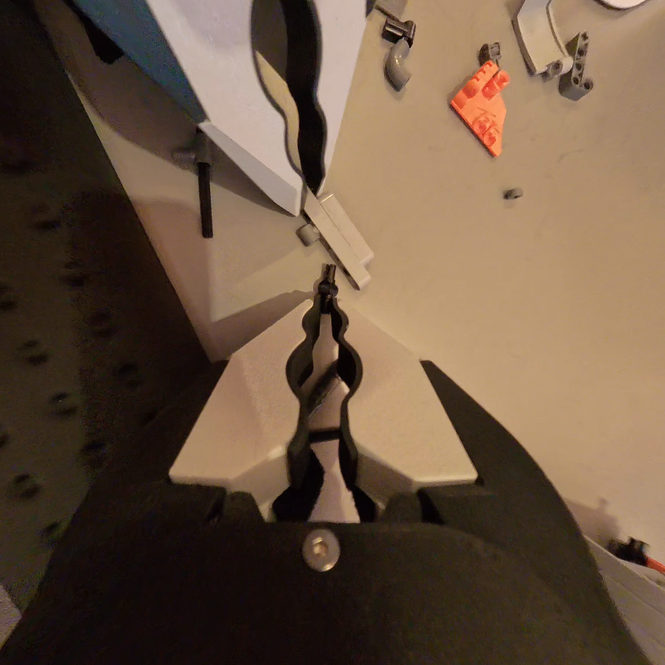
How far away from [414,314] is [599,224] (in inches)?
5.16

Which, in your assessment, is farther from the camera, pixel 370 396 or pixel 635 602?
pixel 635 602

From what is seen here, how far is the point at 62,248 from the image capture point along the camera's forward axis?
0.115m

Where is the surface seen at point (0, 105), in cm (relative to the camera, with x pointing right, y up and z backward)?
(-11.7, 8.0, -10.9)

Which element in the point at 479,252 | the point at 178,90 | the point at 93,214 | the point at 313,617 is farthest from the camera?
the point at 479,252

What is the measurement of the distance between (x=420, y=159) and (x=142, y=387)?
171 mm

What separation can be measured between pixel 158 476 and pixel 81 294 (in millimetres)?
91

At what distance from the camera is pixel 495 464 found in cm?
6.7

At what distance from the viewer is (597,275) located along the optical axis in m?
0.196

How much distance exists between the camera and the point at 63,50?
0.128m

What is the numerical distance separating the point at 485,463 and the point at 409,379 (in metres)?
0.028

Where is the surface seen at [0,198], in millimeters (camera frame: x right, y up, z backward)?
(-117, 47, -109)

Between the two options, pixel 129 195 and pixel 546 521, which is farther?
pixel 129 195

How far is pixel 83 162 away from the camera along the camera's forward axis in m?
0.119

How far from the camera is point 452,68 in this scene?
0.169 m

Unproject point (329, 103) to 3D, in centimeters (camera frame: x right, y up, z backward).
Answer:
(-0.1, 7.9, -11.0)

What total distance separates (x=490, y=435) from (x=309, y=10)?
0.122 meters

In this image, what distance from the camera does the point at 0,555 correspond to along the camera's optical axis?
11.2 cm

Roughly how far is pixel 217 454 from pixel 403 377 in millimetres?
51

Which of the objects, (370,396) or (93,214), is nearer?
(370,396)

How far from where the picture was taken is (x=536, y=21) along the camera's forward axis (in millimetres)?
177

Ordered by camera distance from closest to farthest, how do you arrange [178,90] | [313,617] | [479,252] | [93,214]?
[313,617]
[178,90]
[93,214]
[479,252]

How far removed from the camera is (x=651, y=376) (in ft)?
0.685
